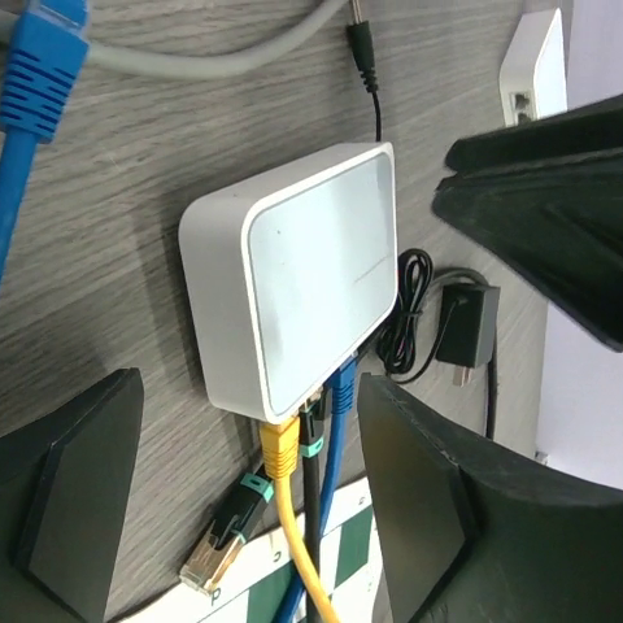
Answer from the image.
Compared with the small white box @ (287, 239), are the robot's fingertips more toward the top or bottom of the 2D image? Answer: The robot's fingertips are nearer the bottom of the 2D image than the small white box @ (287, 239).
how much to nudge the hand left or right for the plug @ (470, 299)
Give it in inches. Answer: Just about 5.1 in to the right.
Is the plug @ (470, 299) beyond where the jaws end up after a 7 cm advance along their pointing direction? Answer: yes
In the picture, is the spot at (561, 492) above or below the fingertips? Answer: The spot at (561, 492) appears below the fingertips in the picture.
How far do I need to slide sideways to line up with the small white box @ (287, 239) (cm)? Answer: 1.2 cm to the right, roughly.
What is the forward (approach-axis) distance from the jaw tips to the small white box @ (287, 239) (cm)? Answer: 4.0 cm in the pointing direction.
